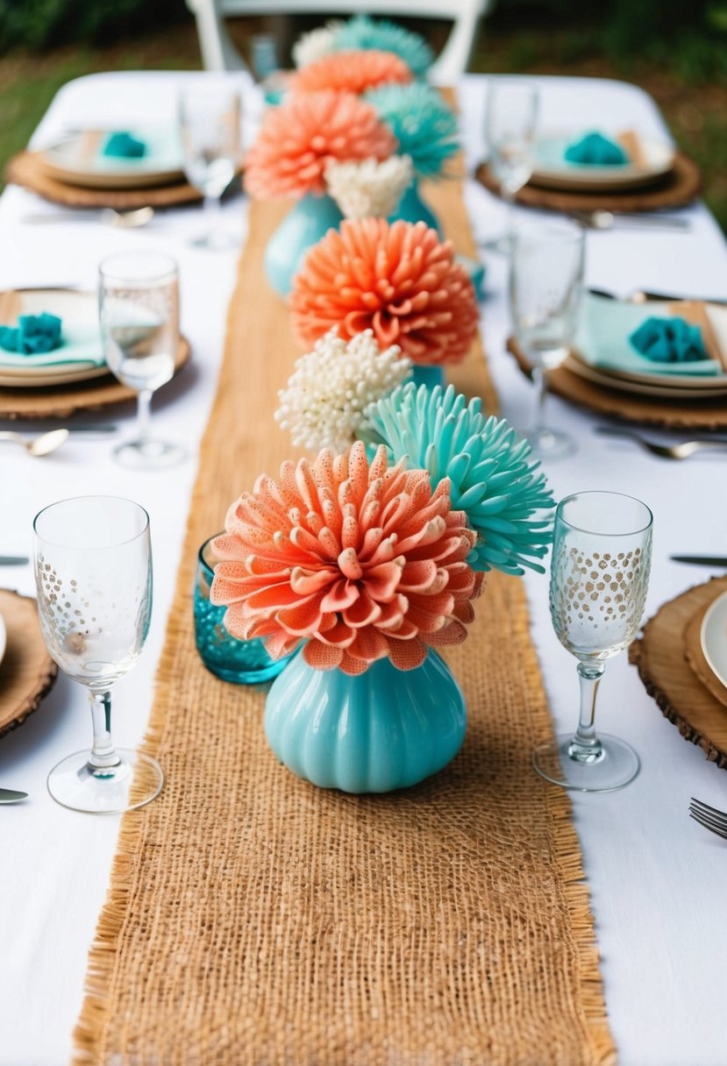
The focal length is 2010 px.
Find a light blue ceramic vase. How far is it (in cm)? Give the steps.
Location: (366, 724)
Edge pixels: (266, 726), (466, 721)
Span in pixels = √((466 - 266)² + (726 - 721)²) = 200 px
Real span ≈ 12.2 cm
Distance from the camera = focal length × real span / span in pixels = 2010 × 12.2 / 200 = 122.6 cm
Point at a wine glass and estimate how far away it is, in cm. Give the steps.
Location: (97, 636)
Edge pixels: (89, 496), (105, 811)
Span in pixels = √((105 - 89)² + (811 - 496)²) = 315 px
Real span ≈ 18.8 cm
Distance from the camera = focal length × real span / span in pixels = 2010 × 18.8 / 315 = 120.0 cm
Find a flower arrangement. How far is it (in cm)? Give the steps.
Location: (346, 563)
Edge pixels: (214, 550), (481, 573)
Span in pixels = √((481 - 214)² + (573 - 550)²) = 268 px
Real span ≈ 15.3 cm
Distance from the camera = focal length × real span / span in pixels = 2010 × 15.3 / 268 = 114.8 cm
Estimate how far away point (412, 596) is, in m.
1.152
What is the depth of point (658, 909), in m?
1.173
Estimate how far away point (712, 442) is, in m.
1.707
